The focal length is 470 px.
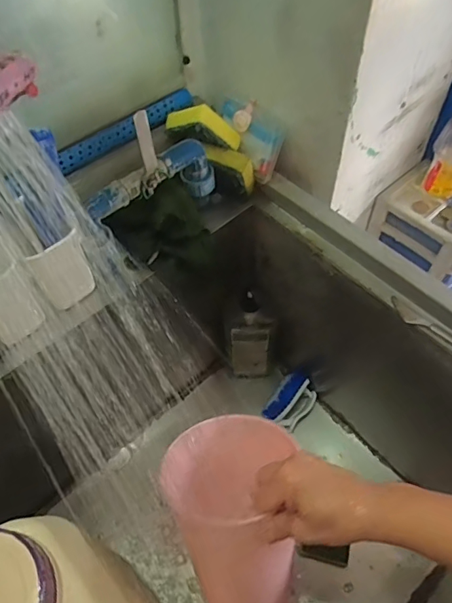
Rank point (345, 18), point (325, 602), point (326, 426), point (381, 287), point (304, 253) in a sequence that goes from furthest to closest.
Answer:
point (326, 426) → point (325, 602) → point (304, 253) → point (381, 287) → point (345, 18)

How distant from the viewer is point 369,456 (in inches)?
34.04

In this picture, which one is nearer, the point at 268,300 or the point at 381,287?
the point at 381,287

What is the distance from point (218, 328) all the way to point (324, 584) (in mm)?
446

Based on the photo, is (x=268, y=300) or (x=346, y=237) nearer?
(x=346, y=237)

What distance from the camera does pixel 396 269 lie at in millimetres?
563

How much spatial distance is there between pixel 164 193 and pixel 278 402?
0.457m

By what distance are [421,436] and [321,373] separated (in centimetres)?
20.4

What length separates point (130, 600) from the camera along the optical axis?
45.5 cm

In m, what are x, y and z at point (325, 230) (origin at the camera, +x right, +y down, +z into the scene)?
(0.131, -0.093, 0.615)

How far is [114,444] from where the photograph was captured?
2.757 feet

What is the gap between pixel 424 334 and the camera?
0.550 meters

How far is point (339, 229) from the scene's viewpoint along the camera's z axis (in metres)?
0.603

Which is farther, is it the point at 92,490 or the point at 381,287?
the point at 92,490

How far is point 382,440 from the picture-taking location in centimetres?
85.3

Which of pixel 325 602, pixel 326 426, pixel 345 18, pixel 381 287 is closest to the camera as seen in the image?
pixel 345 18

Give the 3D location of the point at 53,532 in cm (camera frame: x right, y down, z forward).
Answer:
(-16.6, 22.3, 45.1)

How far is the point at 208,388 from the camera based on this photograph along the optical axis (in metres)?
1.083

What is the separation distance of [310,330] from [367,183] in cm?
25.0

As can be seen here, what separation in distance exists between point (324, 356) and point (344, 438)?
186mm

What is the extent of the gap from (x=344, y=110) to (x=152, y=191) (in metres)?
0.240

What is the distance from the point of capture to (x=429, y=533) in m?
0.347

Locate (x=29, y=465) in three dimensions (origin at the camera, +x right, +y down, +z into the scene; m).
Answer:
(-0.310, 0.258, 0.737)
